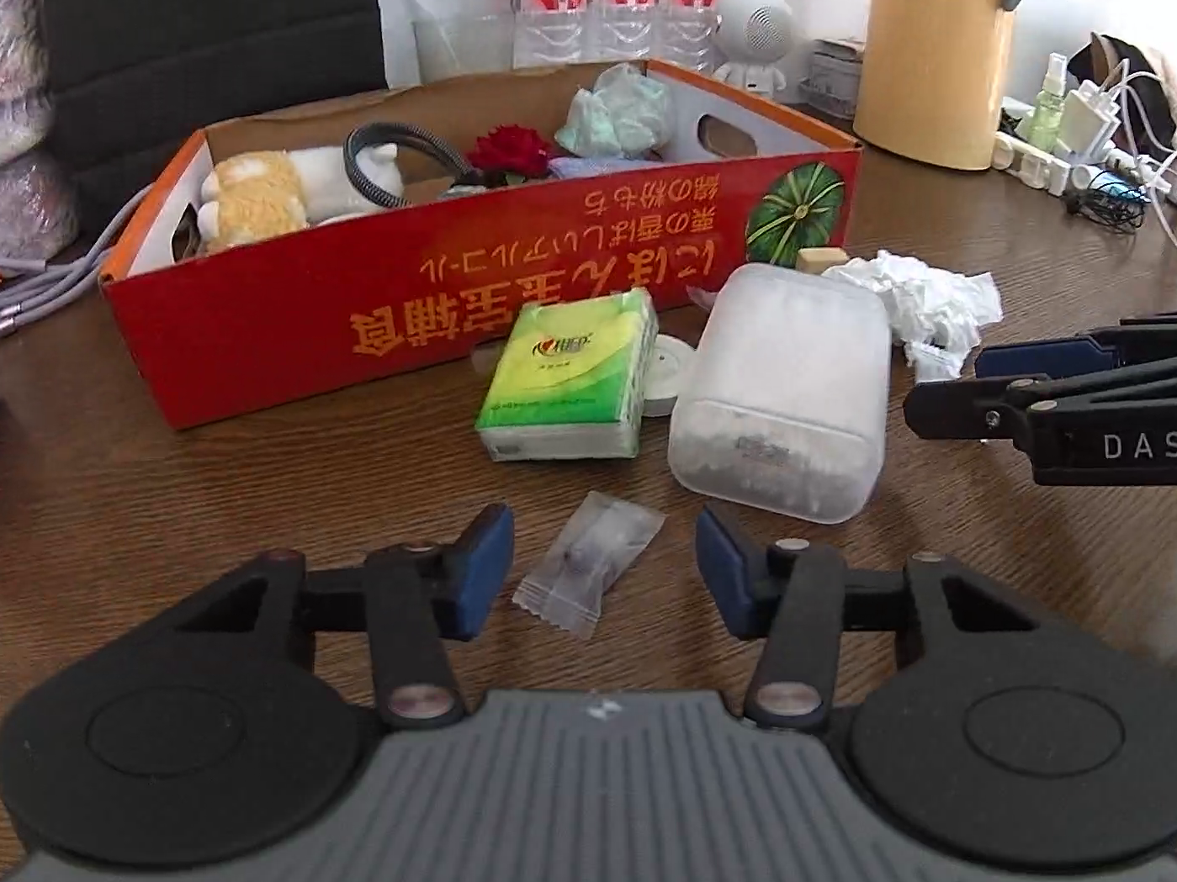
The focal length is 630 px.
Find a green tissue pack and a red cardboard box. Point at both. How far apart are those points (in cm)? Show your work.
Green tissue pack: at (569, 382), depth ≈ 19.7 cm
Red cardboard box: at (331, 306), depth ≈ 20.8 cm
Difference in the image plane ≈ 9.0 cm
Depth difference = 20.8 − 19.7 = 1.1 cm
Total distance = √(difference in the image plane² + depth difference²) = √(9.0² + 1.1²) = 9.1 cm
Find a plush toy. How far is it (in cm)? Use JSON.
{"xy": [256, 196], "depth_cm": 27.0}
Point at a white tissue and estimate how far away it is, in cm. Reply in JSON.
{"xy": [938, 310], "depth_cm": 24.3}
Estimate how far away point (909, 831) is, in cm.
3.8
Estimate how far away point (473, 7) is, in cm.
47.3
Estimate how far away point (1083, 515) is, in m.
0.179
